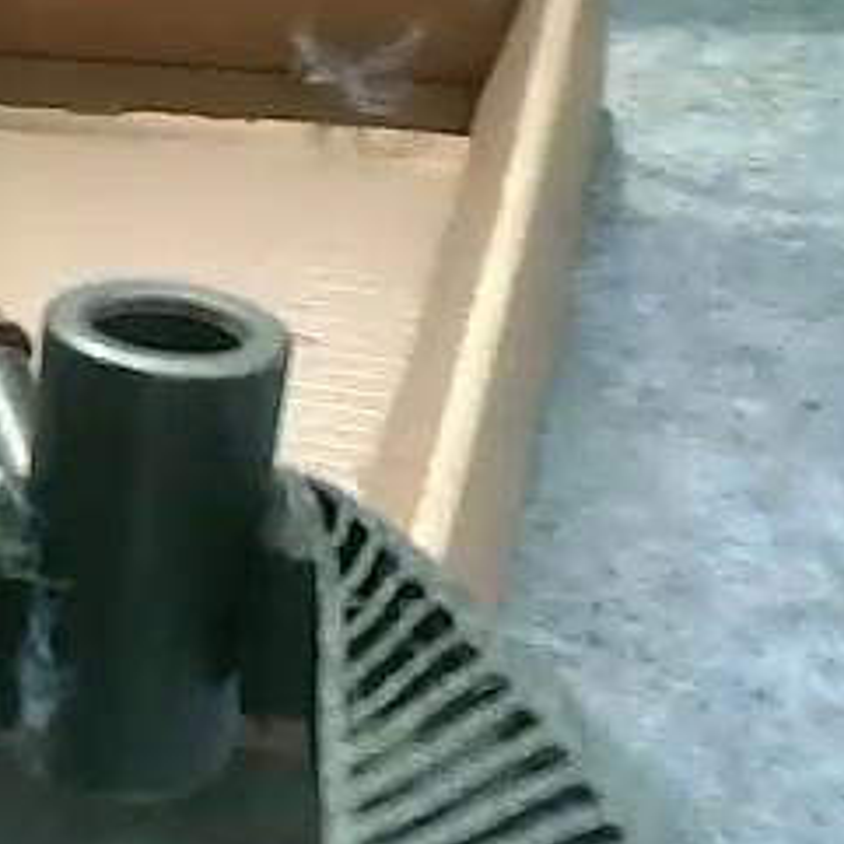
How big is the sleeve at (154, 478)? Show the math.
True span ≈ 3.7 cm
Opposite edges: (127, 797), (171, 284)
Span in pixels = √((171 - 127)² + (797 - 284)²) = 515 px
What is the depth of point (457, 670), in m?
0.098
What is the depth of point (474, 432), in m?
0.202
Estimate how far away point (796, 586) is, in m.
0.236
